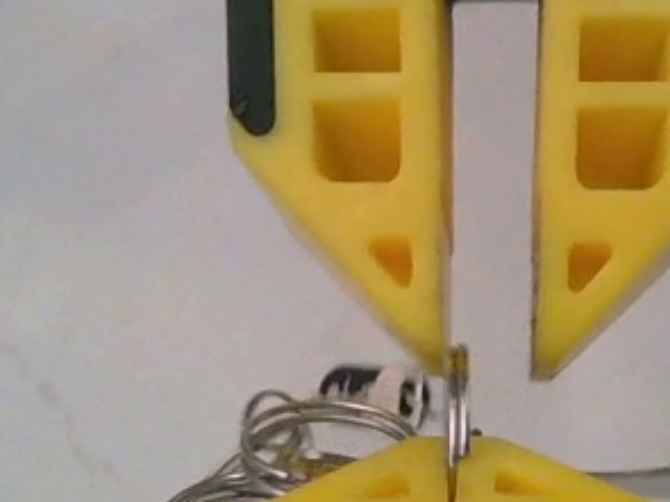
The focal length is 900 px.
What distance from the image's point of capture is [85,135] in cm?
51.2

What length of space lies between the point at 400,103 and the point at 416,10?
1.2 cm

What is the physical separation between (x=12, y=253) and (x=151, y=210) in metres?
0.096

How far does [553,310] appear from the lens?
4.10 inches

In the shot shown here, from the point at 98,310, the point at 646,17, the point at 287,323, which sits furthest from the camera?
the point at 98,310

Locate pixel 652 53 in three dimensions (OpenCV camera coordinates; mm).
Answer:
(39, -24, 105)

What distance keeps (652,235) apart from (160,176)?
15.22 inches

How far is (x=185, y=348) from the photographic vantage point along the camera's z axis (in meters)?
0.412

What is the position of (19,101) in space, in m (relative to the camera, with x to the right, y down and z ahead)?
(-0.190, -0.092, 0.560)

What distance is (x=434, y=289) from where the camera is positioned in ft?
0.349

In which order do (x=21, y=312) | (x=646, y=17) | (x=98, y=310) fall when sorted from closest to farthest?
(x=646, y=17), (x=98, y=310), (x=21, y=312)

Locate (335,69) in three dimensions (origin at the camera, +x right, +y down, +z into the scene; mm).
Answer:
(0, -24, 115)

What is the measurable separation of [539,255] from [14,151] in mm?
489

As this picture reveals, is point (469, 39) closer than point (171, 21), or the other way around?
point (469, 39)

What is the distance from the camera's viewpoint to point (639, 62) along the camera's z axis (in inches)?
4.17

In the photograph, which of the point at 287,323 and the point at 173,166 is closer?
the point at 287,323

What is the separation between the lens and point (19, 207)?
518 millimetres

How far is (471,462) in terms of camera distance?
85 millimetres

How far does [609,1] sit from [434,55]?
0.022m

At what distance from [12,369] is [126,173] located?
0.362ft

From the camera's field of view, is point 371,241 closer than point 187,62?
Yes

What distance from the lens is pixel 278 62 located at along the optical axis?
0.357ft

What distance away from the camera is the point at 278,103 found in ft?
0.358
